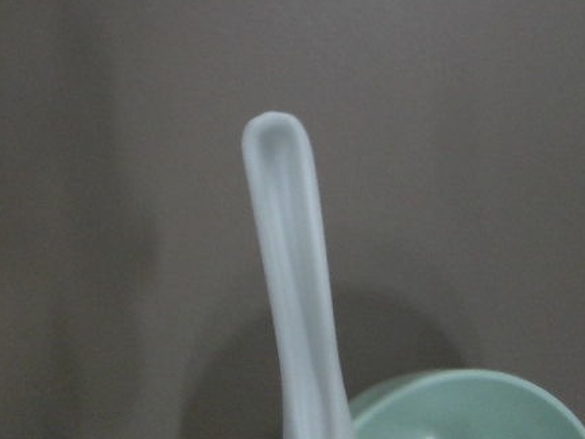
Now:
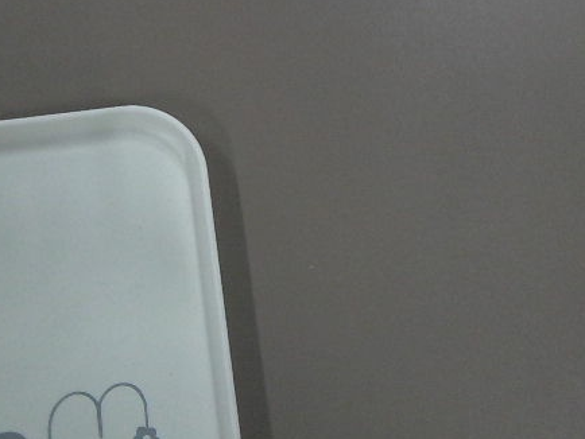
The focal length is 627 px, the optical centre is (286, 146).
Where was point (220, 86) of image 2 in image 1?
out of view
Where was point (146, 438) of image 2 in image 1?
out of view
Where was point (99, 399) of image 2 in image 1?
out of view
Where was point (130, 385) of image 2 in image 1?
out of view
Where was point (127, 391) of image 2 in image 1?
out of view
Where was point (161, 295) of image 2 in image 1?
out of view
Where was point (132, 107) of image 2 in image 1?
out of view
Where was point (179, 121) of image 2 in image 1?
out of view
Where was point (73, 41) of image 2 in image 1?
out of view
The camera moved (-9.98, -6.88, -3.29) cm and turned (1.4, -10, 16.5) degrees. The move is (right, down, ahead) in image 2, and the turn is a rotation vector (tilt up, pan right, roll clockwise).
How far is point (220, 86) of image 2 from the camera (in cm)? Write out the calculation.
Match in image 1: out of view, so can't triangulate
Depth by eye ≈ 30.5 cm
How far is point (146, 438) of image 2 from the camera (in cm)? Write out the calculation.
Match in image 1: out of view, so can't triangulate
Depth by eye ≈ 26.7 cm
